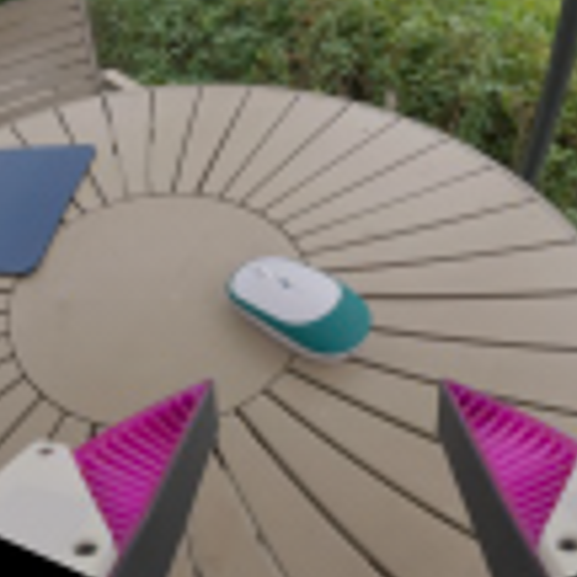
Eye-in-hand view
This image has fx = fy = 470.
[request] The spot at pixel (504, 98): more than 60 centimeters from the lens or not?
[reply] Yep.
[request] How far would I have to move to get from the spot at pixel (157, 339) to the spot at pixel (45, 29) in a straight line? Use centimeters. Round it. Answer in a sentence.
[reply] The direct distance between the spot at pixel (157, 339) and the spot at pixel (45, 29) works out to 93 centimeters.
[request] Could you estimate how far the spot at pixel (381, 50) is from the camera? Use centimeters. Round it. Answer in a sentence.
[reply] Measured from the camera, the spot at pixel (381, 50) is 161 centimeters away.
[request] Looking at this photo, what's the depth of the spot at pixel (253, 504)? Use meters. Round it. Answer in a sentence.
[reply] The spot at pixel (253, 504) has a depth from the camera of 0.23 meters.
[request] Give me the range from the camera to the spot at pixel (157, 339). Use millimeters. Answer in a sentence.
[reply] The distance between the lens and the spot at pixel (157, 339) is 308 millimeters.
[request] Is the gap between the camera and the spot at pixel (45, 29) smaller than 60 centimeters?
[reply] Nope.
